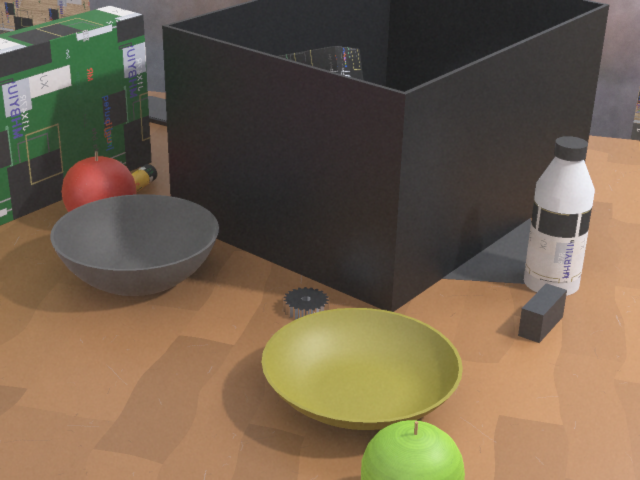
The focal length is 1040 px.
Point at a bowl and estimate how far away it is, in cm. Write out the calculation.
Location: (361, 367)
Edge pixels: (263, 369), (462, 369)
Span in pixels = 462 − 263 = 199 px
Actual span ≈ 16.3 cm
Distance = focal length × actual span / span in pixels = 1040 × 16.3 / 199 = 85.2 cm
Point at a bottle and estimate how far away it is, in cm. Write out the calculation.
Location: (560, 219)
Edge pixels: (551, 284), (572, 137)
Span in pixels = √((572 − 551)² + (284 − 137)²) = 148 px
Actual span ≈ 14.6 cm
Distance = focal length × actual span / span in pixels = 1040 × 14.6 / 148 = 102.6 cm
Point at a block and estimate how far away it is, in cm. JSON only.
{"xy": [542, 313], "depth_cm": 94.1}
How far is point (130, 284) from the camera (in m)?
0.96
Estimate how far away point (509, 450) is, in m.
0.82
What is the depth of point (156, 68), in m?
1.75
